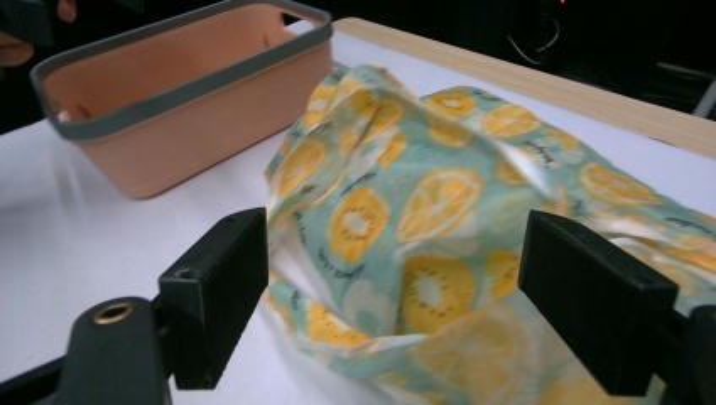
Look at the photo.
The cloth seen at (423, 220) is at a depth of 19cm.
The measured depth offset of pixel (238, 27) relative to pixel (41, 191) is 10cm.
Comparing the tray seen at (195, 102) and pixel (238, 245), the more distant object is the tray seen at (195, 102).
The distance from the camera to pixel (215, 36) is 47cm.
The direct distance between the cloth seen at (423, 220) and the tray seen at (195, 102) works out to 23cm.
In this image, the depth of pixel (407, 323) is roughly 19cm.
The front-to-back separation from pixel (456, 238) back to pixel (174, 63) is 29cm.
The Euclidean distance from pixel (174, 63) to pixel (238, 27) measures 9cm.
